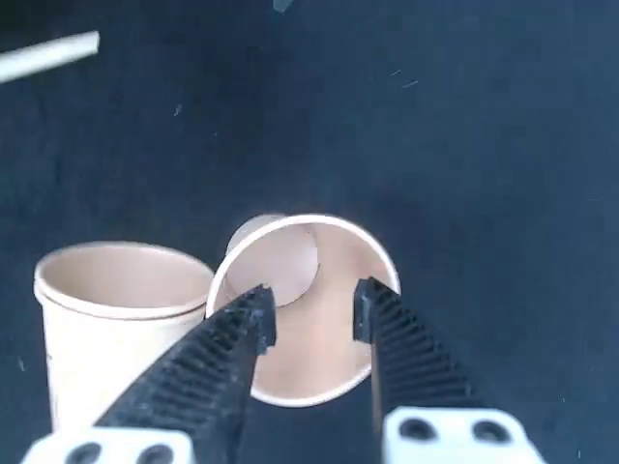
Q: Camera distance of pixel (x=351, y=38) (cm)? Reply in plain English.
A: The distance from the camera to pixel (x=351, y=38) is 22.4 centimetres.
Q: Determine whether pixel (x=150, y=405) is positioned farther from the camera than pixel (x=486, y=64).
A: No.
Q: Where along the depth axis is pixel (x=455, y=100), counting from the camera (cm)? Reply in plain English.
A: By my estimate, pixel (x=455, y=100) is 24.3 centimetres from the camera.
Q: need distance pixel (x=150, y=405) to pixel (x=417, y=204)
(in cm) Reply in plain English.
A: The real-world distance between pixel (x=150, y=405) and pixel (x=417, y=204) is approximately 19.7 centimetres.
Q: How far back from the lens is pixel (x=417, y=204) (cm)? Reply in plain English.
A: Pixel (x=417, y=204) appears at a camera distance of 25.1 centimetres.
Q: camera to pixel (x=294, y=398) distance pls
(in cm) Reply in plain English.
A: From the lens, pixel (x=294, y=398) is about 15.9 centimetres away.
